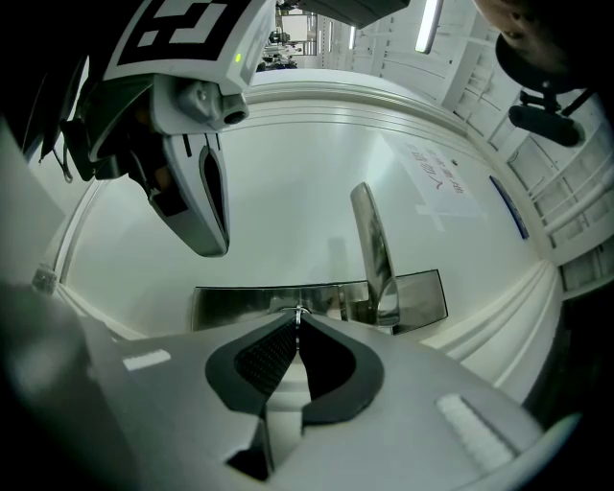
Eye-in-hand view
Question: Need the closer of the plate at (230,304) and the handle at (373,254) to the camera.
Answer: The handle

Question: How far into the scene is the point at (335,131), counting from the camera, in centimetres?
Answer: 32.0 centimetres

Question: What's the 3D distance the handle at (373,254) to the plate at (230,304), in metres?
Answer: 0.159 metres

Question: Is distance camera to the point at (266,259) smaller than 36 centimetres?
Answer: Yes

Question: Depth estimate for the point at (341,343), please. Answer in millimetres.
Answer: 68 millimetres

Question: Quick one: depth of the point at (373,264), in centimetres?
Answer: 11.2 centimetres

